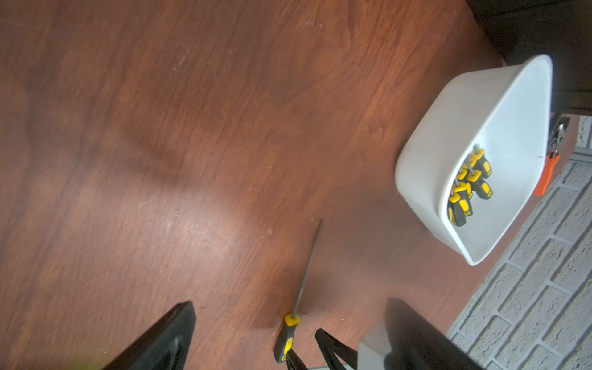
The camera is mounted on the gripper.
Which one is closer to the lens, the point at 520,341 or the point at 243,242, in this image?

point at 243,242

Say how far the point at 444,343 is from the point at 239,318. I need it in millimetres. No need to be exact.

189

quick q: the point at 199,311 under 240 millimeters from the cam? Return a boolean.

true

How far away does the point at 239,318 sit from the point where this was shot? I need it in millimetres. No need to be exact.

209

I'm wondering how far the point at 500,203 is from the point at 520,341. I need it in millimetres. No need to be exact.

563

